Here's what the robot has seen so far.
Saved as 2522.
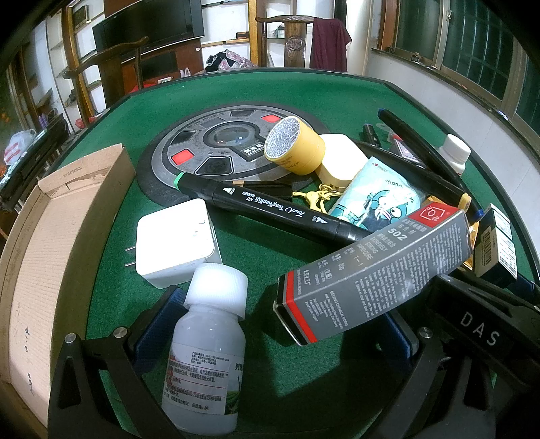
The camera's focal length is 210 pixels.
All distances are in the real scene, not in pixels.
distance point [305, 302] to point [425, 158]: 6 inches.
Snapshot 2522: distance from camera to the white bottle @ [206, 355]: 3 inches.
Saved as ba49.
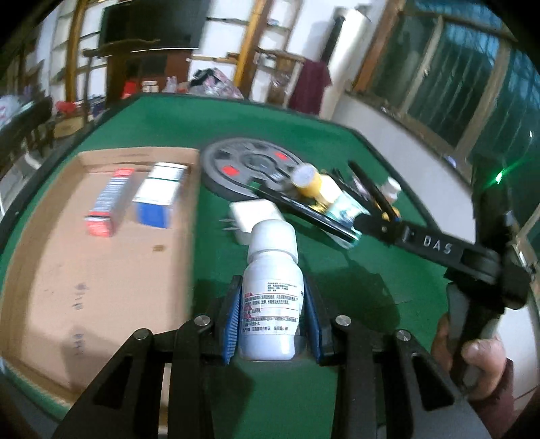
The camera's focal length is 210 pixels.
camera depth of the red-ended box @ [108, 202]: 6 inches.
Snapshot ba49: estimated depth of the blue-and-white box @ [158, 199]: 7 inches.
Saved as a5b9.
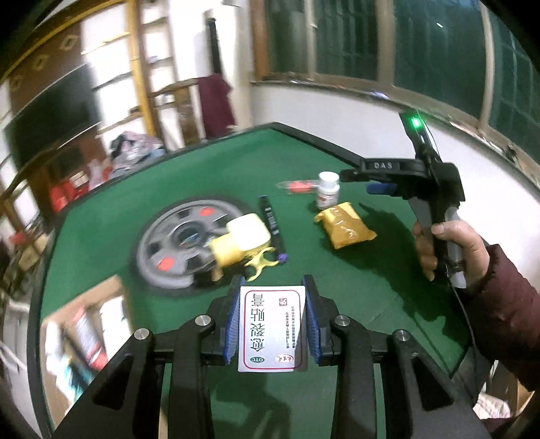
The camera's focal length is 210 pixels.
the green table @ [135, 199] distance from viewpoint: 16 inches.
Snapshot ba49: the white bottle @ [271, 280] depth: 4 inches.
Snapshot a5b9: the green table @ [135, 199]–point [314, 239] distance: 16 inches.
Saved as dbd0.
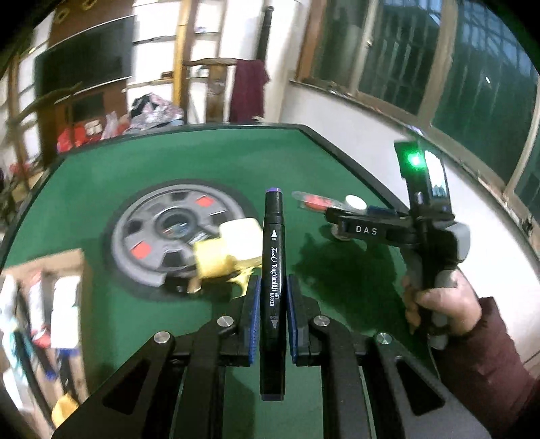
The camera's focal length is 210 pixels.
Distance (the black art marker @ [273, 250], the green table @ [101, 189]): 16 inches.
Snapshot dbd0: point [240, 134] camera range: 22 inches.
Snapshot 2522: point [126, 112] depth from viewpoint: 13 inches.
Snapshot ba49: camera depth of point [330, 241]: 10 inches.
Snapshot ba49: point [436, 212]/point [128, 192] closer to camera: Point [128, 192].
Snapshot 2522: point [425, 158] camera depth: 5 inches.
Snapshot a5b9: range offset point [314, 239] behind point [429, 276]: 5 inches.
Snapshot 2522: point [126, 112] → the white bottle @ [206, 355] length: 19 inches.
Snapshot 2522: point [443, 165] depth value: 4 inches.
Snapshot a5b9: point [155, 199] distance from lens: 16 inches.
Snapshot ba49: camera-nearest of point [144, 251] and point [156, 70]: Point [144, 251].
